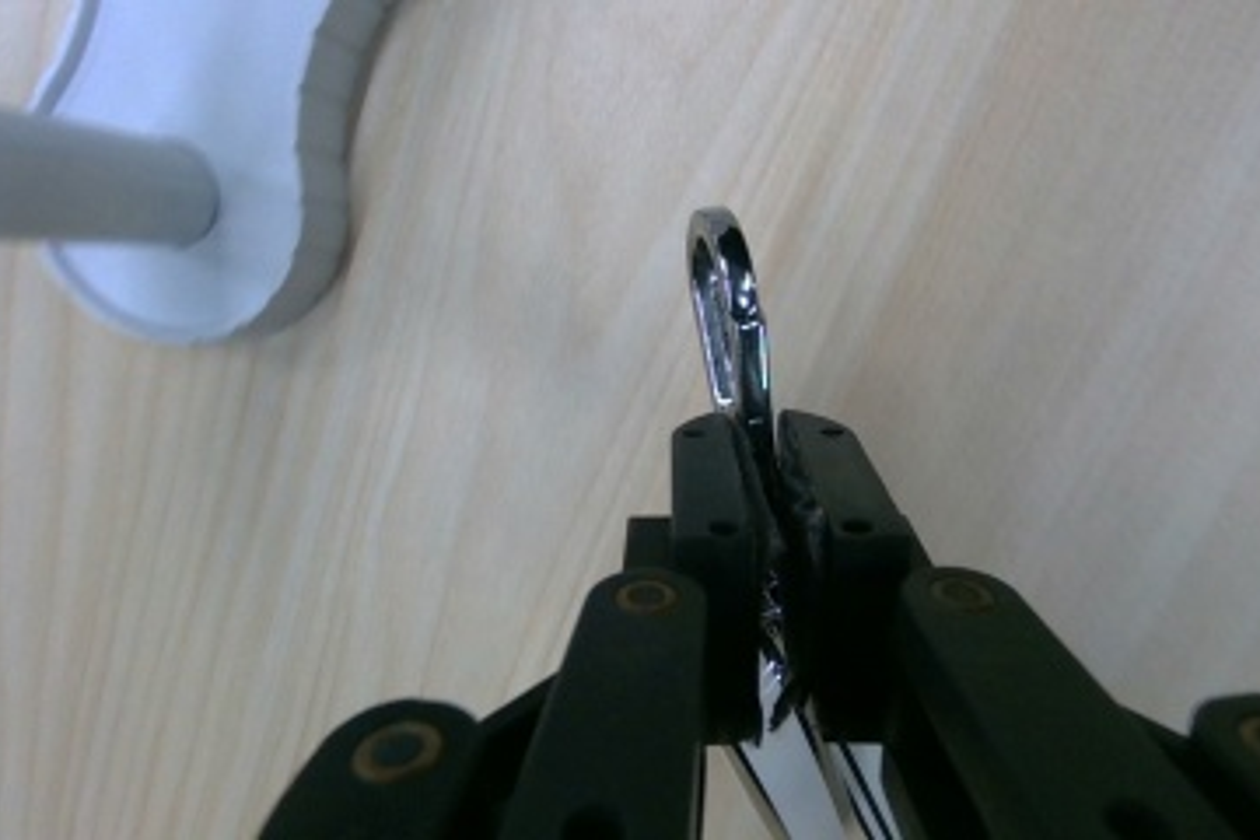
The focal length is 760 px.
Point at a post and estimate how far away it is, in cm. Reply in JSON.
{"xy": [61, 180], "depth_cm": 11.6}
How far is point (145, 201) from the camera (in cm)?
13.2
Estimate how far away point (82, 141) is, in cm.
12.1
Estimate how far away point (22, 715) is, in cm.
19.0
